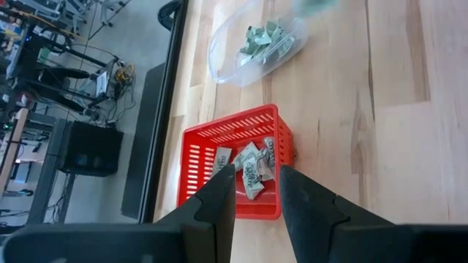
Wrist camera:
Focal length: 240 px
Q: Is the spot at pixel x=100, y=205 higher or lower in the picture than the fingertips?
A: The spot at pixel x=100, y=205 is lower in the picture.
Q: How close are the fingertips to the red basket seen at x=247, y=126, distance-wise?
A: Around 181 millimeters, I'd say.
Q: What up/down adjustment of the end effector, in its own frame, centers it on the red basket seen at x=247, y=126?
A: It's 35 millimeters down.
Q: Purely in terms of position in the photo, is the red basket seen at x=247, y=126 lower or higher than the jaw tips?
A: The red basket seen at x=247, y=126 is higher in the photo.
